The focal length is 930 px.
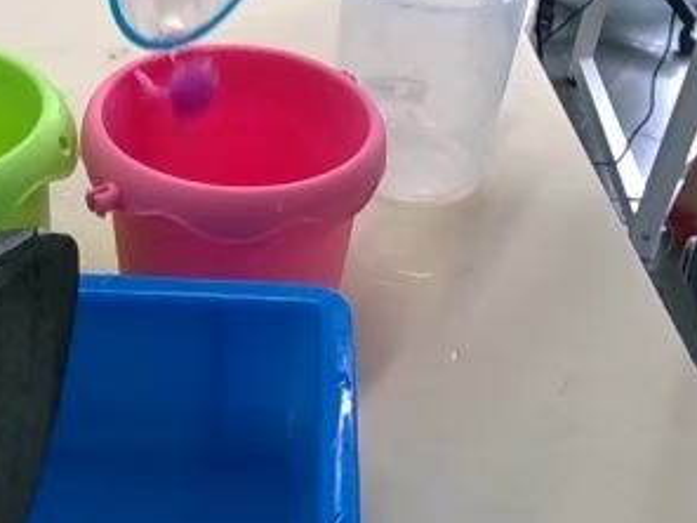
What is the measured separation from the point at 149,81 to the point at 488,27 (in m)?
0.148

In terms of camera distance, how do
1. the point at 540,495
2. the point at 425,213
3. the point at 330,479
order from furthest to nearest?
1. the point at 425,213
2. the point at 540,495
3. the point at 330,479

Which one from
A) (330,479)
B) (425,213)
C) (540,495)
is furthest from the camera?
(425,213)

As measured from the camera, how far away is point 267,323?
286 millimetres

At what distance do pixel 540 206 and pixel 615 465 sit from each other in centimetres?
17.5

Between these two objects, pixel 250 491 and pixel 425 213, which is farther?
pixel 425 213

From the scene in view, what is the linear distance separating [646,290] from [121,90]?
0.257 metres

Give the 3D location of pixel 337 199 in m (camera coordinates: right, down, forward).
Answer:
(-0.004, -0.022, 0.318)

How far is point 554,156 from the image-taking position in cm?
52.9

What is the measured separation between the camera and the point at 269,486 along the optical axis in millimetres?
310

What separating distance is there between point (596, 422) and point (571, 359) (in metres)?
0.037

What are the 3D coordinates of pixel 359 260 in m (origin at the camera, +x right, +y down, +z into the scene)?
(0.005, -0.001, 0.442)

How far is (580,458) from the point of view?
35.2 centimetres

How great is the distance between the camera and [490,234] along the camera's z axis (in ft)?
1.535

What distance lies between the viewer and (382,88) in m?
0.430

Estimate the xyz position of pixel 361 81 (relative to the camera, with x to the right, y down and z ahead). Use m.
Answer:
(0.006, -0.085, 0.433)

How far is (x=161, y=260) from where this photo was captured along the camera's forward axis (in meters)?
0.324

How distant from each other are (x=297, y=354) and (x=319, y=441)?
0.041 metres

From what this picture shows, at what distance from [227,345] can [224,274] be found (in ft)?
0.118

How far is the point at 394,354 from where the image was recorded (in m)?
0.392

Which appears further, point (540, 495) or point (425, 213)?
point (425, 213)

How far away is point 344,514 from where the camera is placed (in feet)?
0.759
